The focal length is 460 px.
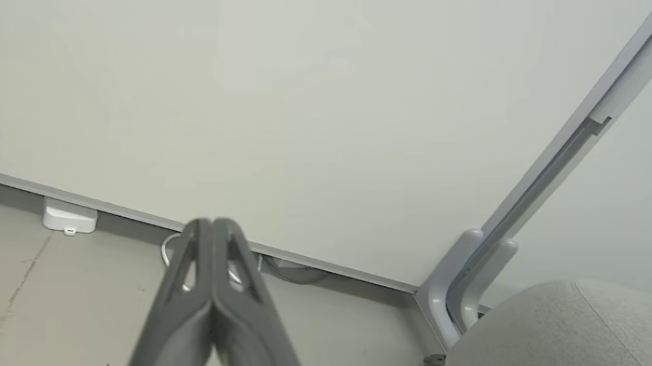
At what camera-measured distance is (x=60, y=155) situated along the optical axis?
68.8 centimetres

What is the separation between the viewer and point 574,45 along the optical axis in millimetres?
769

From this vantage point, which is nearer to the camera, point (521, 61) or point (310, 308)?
point (521, 61)

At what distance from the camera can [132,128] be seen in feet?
2.267

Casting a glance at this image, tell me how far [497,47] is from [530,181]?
0.875ft

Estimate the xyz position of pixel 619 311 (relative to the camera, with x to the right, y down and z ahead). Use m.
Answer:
(0.344, 0.154, 0.613)

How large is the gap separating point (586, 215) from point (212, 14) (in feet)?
2.535

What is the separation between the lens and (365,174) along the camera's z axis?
82.0 cm

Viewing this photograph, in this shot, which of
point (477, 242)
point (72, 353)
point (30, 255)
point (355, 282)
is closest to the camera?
point (72, 353)

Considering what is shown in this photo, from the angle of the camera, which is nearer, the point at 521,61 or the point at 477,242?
the point at 521,61

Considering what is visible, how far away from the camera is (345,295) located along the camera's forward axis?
981mm

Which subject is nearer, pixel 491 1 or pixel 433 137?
pixel 491 1

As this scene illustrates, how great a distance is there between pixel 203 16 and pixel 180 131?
18.2 centimetres

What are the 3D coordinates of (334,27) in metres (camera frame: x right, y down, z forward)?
(0.011, -0.223, 0.679)

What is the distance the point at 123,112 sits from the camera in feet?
2.215

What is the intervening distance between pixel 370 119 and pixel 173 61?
0.324 metres

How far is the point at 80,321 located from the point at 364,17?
2.003 ft

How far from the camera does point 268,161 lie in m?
0.772

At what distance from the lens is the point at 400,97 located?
0.757 meters

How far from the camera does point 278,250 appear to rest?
873mm

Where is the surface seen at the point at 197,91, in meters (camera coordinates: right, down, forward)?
(-0.194, -0.142, 0.685)

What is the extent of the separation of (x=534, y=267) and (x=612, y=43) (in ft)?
1.462

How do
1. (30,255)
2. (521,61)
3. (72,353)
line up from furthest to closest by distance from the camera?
(521,61) → (30,255) → (72,353)
